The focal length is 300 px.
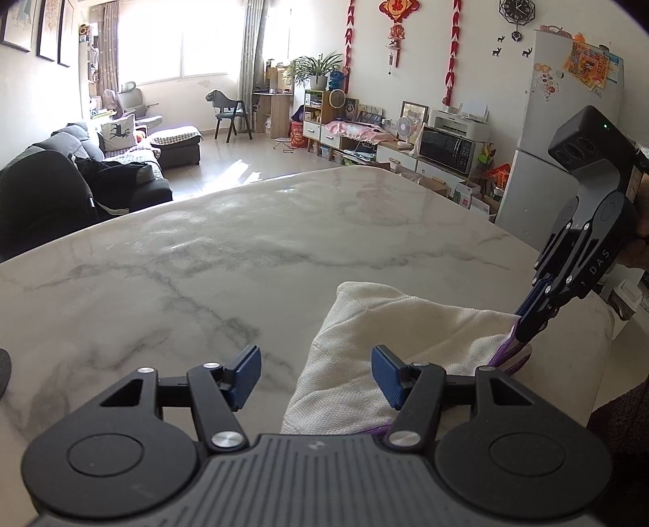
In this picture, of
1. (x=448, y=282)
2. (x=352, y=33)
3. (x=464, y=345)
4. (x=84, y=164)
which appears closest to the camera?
(x=464, y=345)

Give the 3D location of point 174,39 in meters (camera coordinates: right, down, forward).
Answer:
(-2.135, -3.602, 3.045)

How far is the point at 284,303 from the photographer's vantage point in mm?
278

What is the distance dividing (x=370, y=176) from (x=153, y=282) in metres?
0.46

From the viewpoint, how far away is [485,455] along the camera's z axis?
0.158 feet

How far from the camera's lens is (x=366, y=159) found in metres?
2.62

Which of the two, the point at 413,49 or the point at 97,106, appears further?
the point at 97,106

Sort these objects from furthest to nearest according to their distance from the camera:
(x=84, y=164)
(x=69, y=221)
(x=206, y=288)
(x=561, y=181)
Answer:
(x=561, y=181)
(x=84, y=164)
(x=69, y=221)
(x=206, y=288)

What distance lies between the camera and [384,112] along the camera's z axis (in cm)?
263.8

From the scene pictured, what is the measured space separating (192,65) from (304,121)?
2.22 metres

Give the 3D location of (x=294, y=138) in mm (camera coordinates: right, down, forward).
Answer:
(-291, -1823, 3598)

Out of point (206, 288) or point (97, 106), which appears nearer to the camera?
point (206, 288)

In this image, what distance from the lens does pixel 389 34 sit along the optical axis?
7.050ft

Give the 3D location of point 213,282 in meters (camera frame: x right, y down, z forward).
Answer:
(-0.105, 0.003, 0.294)

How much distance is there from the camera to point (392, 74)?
2.36 metres

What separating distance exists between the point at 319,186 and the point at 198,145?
9.653 feet

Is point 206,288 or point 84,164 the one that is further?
point 84,164

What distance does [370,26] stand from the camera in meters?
2.27

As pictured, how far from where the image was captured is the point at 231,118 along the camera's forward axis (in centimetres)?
373.6

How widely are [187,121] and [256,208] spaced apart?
4.52m

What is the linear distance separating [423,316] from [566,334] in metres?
0.21

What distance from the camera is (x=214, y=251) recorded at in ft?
1.11

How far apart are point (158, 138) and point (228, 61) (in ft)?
7.48
